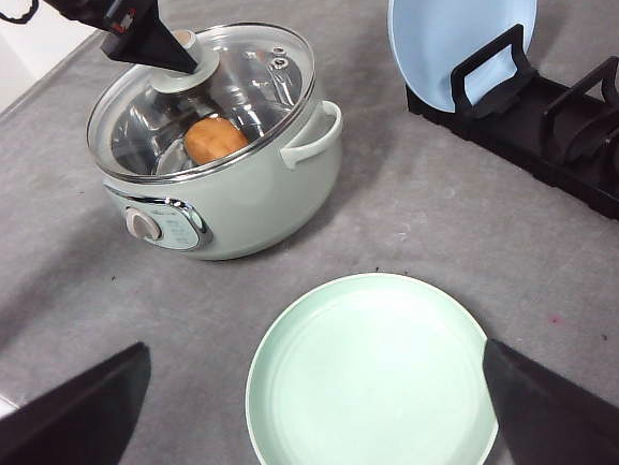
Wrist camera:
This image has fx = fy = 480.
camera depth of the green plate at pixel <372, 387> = 396 mm
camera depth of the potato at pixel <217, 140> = 503 mm
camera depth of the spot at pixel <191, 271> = 531 mm
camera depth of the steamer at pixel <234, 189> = 428 mm
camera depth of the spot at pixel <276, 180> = 441 mm
